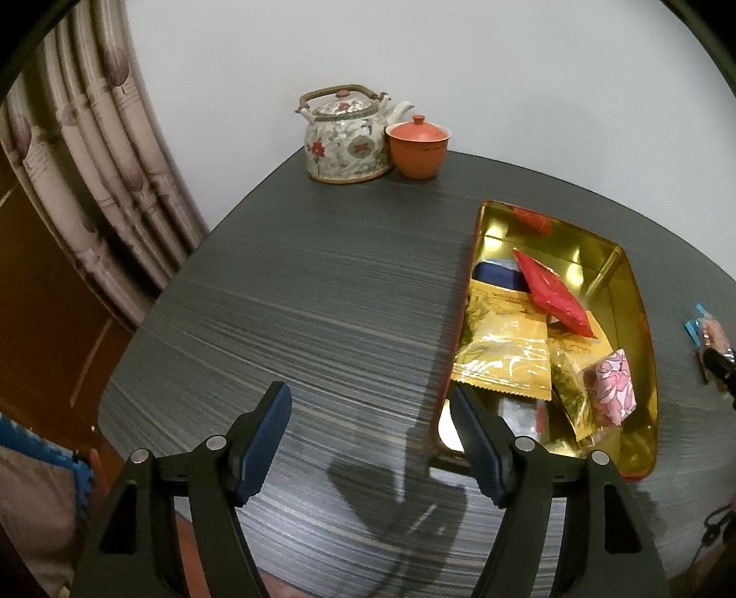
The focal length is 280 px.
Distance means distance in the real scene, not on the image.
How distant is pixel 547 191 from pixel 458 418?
1.393ft

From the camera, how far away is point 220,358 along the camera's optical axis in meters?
0.224

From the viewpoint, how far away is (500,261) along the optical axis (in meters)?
0.240

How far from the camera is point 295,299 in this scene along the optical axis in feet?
0.840

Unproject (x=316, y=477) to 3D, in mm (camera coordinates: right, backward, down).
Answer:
(-35, -166, 113)

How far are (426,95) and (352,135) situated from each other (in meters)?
0.178

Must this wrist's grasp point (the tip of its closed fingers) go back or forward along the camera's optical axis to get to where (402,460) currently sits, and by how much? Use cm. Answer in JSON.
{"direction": "forward", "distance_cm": 4.0}

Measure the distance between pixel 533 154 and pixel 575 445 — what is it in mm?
449

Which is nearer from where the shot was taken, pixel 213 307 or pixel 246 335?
pixel 246 335

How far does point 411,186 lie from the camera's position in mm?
359

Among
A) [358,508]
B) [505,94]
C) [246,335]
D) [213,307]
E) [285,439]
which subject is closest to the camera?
[358,508]

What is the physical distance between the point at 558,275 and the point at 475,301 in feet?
0.452

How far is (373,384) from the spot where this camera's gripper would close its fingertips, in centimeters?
7.7

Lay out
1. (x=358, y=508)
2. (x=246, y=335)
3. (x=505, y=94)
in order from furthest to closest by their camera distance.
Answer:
(x=505, y=94) → (x=246, y=335) → (x=358, y=508)

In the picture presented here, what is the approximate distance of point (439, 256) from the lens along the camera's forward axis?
277mm

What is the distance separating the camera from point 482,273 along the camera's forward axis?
234 mm

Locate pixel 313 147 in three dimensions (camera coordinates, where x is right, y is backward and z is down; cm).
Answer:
(-7.5, -34.0, -22.7)

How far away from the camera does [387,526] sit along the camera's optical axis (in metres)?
0.144

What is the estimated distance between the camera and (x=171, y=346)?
9.19 inches

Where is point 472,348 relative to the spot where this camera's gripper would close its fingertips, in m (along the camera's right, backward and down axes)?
(0.066, -0.040, -0.011)

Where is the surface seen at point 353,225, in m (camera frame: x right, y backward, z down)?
(-0.017, -0.314, -0.099)

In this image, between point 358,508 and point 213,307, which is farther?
point 213,307

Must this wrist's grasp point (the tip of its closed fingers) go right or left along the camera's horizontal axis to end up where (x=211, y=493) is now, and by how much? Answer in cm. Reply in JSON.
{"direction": "left", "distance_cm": 3.8}

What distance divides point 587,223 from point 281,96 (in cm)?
58.5

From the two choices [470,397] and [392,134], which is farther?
[392,134]

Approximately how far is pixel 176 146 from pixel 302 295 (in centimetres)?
74.6

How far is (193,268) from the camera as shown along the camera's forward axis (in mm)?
297
